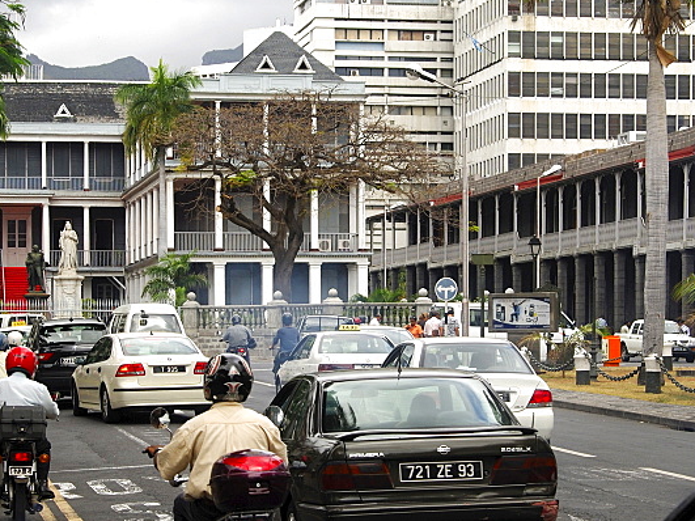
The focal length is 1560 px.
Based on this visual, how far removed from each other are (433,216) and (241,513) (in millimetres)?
64184

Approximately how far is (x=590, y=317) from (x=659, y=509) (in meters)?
61.0

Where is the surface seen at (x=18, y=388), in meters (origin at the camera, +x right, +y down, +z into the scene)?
(-2.90, 1.13, 13.82)

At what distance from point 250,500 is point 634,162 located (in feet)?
185

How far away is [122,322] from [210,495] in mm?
31578

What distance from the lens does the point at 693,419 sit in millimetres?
26053

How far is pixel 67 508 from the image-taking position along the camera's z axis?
15.0 meters

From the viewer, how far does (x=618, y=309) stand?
67.0 meters

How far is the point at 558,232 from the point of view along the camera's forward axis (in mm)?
74027

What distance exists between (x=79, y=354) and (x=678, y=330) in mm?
30691

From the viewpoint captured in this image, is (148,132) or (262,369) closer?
(262,369)

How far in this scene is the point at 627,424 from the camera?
26733mm

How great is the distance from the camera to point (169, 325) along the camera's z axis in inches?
1522

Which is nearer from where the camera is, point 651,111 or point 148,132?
point 651,111

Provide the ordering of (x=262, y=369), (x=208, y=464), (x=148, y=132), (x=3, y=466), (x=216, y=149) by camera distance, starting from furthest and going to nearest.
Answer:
1. (x=148, y=132)
2. (x=216, y=149)
3. (x=262, y=369)
4. (x=3, y=466)
5. (x=208, y=464)

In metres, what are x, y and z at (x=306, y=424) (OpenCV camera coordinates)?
(-0.28, 1.13, 10.78)

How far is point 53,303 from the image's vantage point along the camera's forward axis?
68.7 meters

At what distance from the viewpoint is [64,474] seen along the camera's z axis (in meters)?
18.1

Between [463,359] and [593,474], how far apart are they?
321 centimetres

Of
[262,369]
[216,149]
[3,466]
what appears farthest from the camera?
[216,149]

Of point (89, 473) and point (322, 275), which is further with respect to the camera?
point (322, 275)

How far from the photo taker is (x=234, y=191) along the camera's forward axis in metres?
74.7

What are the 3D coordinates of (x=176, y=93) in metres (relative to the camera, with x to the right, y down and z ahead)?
(-7.70, -7.49, 70.11)
